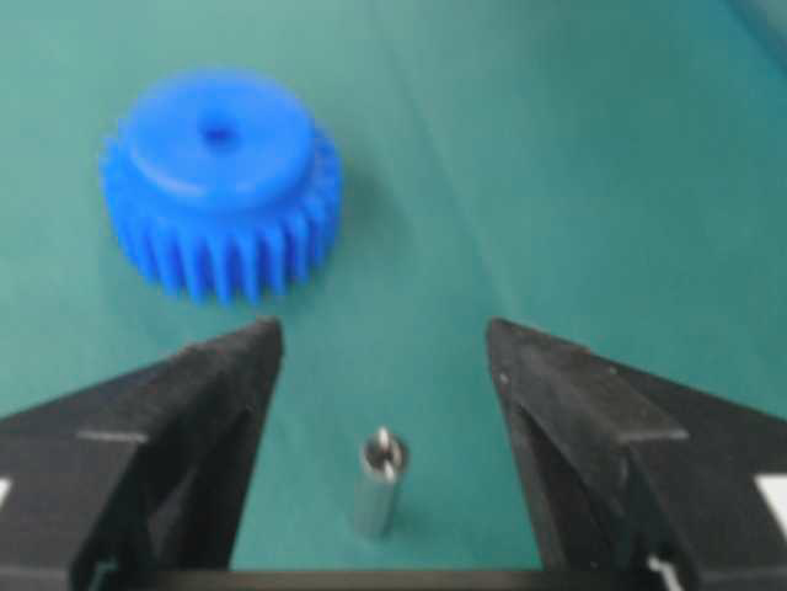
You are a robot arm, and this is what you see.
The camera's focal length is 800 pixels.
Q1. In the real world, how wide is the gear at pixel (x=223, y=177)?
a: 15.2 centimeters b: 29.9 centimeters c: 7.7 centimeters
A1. c: 7.7 centimeters

